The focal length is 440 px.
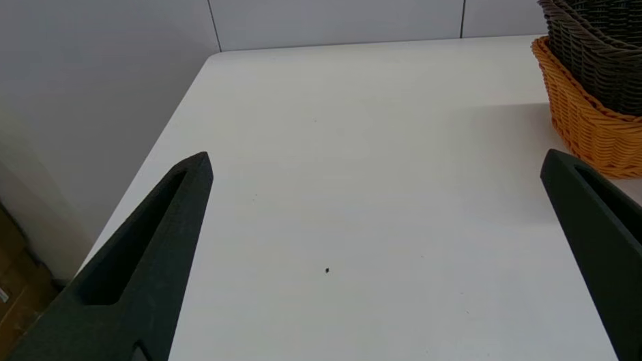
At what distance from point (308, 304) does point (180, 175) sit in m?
0.253

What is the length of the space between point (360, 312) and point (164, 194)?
258mm

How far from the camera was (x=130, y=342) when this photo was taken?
74mm

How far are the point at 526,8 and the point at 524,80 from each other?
0.154 metres

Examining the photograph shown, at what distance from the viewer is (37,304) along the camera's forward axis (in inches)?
42.34

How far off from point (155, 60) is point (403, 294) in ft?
1.893

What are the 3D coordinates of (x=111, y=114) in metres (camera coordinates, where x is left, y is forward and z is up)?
(0.363, 0.790, 0.114)

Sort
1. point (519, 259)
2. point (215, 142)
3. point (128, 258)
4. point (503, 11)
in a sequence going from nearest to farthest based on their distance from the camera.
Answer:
point (128, 258) → point (519, 259) → point (215, 142) → point (503, 11)

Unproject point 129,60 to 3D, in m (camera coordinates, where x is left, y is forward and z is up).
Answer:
(0.304, 0.725, 0.192)

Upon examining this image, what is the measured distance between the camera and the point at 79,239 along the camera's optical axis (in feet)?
3.319

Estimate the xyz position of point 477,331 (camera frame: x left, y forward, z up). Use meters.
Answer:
(-0.113, 0.311, -0.110)

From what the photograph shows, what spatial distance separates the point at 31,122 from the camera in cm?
81.5

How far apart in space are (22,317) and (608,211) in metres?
1.227

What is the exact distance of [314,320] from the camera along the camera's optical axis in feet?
1.091

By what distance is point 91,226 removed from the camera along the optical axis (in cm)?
97.5

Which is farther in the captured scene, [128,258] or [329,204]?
[329,204]

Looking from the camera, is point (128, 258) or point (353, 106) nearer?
point (128, 258)

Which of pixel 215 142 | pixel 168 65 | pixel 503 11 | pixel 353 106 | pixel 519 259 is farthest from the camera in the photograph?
pixel 168 65

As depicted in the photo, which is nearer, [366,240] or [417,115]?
[366,240]

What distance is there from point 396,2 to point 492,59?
0.548ft

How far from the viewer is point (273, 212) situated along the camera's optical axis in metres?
0.425

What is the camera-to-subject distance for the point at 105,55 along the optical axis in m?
0.722

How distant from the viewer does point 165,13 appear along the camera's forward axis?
2.218 ft
